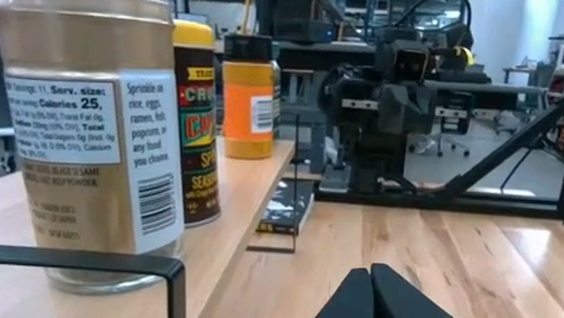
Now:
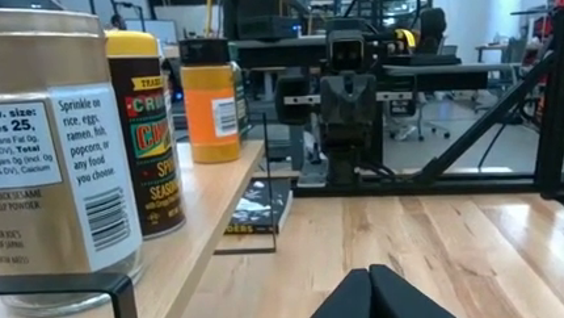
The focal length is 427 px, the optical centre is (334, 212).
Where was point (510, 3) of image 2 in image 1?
[542, 27]
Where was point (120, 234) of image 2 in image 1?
[166, 220]
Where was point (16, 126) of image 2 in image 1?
[85, 104]
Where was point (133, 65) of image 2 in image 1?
[191, 54]
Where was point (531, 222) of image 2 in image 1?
[552, 249]
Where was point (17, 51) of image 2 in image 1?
[94, 31]
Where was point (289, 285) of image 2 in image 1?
[306, 288]
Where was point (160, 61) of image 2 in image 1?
[214, 53]
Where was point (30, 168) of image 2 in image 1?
[93, 147]
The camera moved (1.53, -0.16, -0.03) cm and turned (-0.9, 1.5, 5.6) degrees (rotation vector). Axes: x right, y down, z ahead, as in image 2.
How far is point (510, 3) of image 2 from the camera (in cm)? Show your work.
Same point in image 1: (542, 27)
Lens distortion: small
With the camera's turn undone = (542, 27) rotated by (0.9, -1.5, -5.6) degrees = (511, 2)
Parallax in x = 511 - 510 = 1 px, too small to triangulate
Estimated depth ≈ 460.0 cm
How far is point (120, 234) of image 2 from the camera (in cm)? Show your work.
Same point in image 1: (166, 220)
Lens distortion: small
With the camera's turn undone = (166, 220) rotated by (0.9, -1.5, -5.6) degrees = (154, 230)
Parallax in x = 154 - 120 = 34 px
Pixels from centre = 154 - 334 = -180 px
Depth = (focal length * move right - pixels from centre * move ahead) / parallax = (427 * 1.53 - (-180) * (-0.03)) / 34 = (653.31 - 5.4) / 34 = 647.91 / 34 = 19.1 cm
